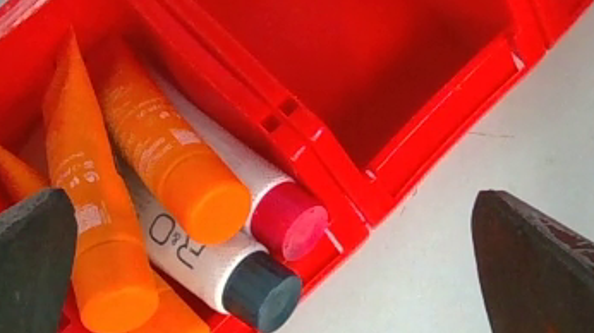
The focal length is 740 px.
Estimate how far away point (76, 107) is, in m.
0.32
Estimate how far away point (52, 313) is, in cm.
13.7
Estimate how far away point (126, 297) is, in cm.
26.3
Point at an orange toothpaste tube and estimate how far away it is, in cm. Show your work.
Location: (184, 172)
Edge pixels: (137, 174), (192, 127)
Apparent size = sqrt((192 - 137)**2 + (174 - 127)**2) = 72 px
True size ~ 2.9 cm
Depth = focal length * true size / apparent size = 740 * 2.9 / 72 = 29.8 cm
